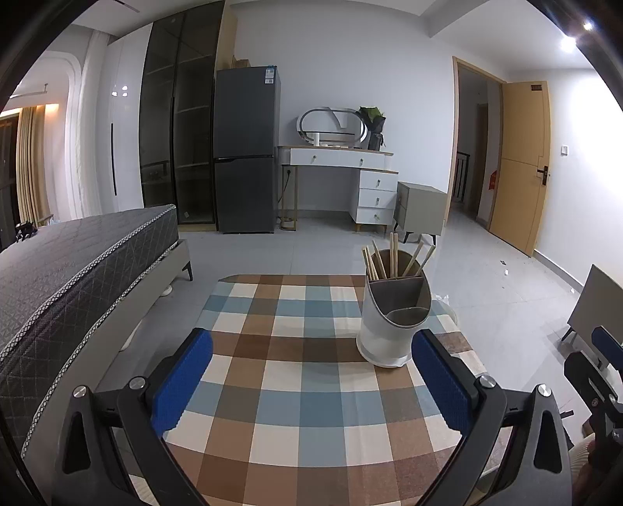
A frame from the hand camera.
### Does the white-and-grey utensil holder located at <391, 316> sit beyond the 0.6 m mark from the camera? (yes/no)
No

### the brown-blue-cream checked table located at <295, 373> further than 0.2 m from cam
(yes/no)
Yes

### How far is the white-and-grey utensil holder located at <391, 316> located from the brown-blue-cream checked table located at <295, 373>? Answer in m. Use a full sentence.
The brown-blue-cream checked table located at <295, 373> lies at a distance from the white-and-grey utensil holder located at <391, 316> of about 0.18 m.

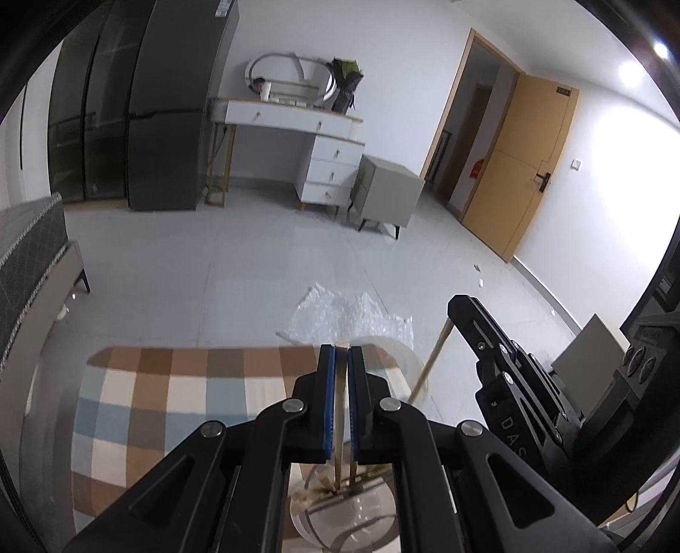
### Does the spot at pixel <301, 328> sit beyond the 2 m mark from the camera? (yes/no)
No

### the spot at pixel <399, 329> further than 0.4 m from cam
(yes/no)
Yes

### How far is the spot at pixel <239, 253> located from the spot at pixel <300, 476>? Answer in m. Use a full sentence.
The spot at pixel <300, 476> lies at a distance from the spot at pixel <239, 253> of about 1.13 m.

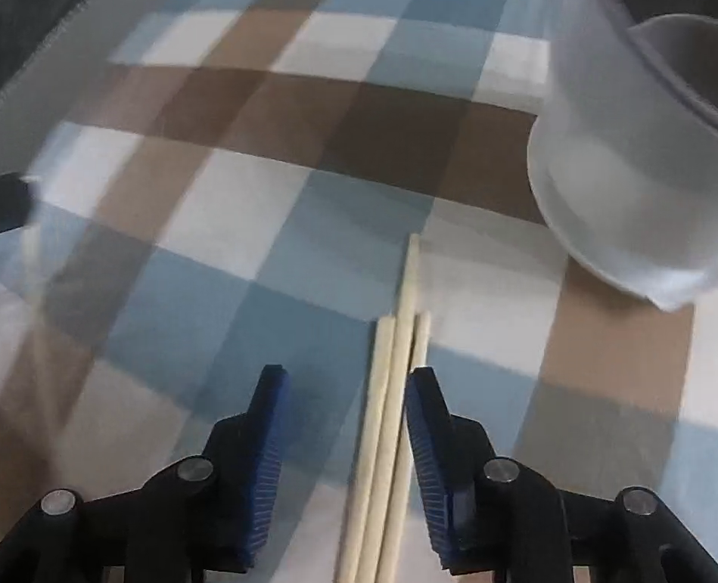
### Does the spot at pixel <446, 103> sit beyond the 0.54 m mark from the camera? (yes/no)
No

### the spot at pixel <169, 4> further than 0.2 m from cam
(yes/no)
Yes

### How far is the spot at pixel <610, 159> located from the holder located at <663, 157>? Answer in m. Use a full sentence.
The holder located at <663, 157> lies at a distance from the spot at pixel <610, 159> of about 0.02 m.

